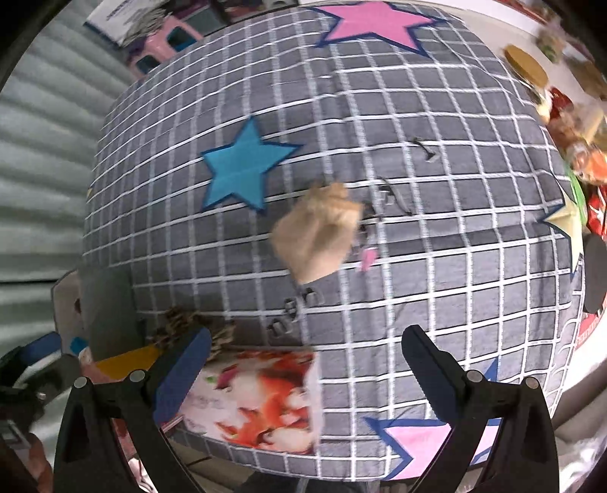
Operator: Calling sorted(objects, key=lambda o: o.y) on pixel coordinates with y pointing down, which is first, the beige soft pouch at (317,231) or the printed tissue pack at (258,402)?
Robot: the beige soft pouch
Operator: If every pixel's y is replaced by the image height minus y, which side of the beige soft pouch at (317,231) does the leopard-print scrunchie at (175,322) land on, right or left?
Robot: left
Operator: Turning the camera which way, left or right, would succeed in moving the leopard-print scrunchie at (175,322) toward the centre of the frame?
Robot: left
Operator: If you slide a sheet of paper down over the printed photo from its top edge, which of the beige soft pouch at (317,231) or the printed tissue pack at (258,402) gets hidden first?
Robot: the beige soft pouch
